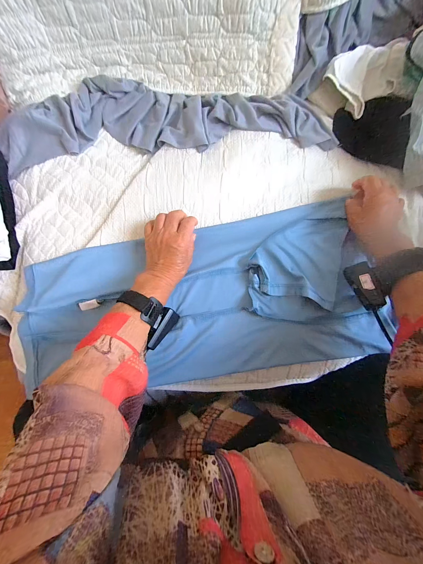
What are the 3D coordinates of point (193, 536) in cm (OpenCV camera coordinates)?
(-1.4, 19.6, 17.2)

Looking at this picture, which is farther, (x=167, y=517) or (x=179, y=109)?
(x=179, y=109)

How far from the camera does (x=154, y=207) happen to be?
0.414 m

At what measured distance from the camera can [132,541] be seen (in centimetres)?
17.6

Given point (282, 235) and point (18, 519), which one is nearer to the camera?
point (18, 519)

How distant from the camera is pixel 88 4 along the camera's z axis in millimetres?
407

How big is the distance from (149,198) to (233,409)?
392 mm

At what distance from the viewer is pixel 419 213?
40.1 centimetres

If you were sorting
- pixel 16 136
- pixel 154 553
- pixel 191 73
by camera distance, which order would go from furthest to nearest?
1. pixel 191 73
2. pixel 16 136
3. pixel 154 553

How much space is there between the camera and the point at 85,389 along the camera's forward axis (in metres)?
0.217

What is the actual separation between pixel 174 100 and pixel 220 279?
0.383m

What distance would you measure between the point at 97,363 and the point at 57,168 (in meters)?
0.410

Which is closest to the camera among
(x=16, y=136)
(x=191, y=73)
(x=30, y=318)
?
(x=30, y=318)

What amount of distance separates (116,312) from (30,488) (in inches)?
6.74

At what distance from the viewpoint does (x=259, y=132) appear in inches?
16.91

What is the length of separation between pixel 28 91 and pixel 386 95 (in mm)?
722

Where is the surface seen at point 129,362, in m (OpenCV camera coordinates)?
(-0.097, 0.094, 0.261)

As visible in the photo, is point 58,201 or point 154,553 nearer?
point 154,553

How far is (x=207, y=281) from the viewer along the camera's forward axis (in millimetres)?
395

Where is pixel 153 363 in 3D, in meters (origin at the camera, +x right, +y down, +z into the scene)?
(-0.096, 0.134, 0.365)

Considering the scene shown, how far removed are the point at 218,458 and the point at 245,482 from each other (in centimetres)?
3.2

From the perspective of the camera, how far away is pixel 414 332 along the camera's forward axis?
0.258 metres

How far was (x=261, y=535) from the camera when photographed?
173 mm
